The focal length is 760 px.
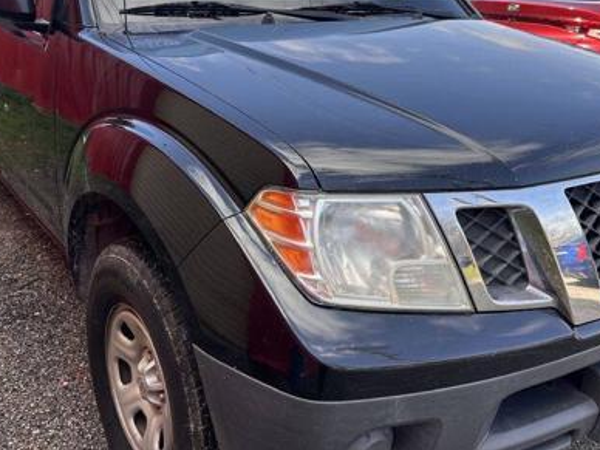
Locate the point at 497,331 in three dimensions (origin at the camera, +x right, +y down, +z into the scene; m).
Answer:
(0.40, 0.21, 1.53)

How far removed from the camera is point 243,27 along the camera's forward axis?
2440 millimetres

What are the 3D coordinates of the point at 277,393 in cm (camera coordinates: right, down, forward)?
(-4, 33, 149)

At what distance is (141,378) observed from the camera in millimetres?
2021

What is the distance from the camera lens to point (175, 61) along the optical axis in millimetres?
2036

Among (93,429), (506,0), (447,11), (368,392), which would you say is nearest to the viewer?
(368,392)

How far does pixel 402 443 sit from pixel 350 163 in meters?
0.59

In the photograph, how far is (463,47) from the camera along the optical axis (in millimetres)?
2399

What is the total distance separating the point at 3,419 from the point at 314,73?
5.13 ft

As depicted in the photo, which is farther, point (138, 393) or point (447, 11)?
point (447, 11)

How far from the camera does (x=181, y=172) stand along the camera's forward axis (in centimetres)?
173

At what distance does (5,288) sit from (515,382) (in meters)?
2.62

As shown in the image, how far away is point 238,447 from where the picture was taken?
63.7 inches

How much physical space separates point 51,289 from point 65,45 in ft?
4.67

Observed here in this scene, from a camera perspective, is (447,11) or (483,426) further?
(447,11)

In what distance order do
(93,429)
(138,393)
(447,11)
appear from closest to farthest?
(138,393) < (93,429) < (447,11)

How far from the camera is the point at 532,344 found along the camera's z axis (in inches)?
60.9

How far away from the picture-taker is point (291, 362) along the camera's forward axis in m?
1.46

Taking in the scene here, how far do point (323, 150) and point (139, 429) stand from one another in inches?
39.9

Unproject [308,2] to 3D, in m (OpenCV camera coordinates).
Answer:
(0.03, -0.82, 2.76)

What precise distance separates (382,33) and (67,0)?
1.04m

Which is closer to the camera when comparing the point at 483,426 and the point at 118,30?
the point at 483,426

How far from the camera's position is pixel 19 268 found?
3689mm
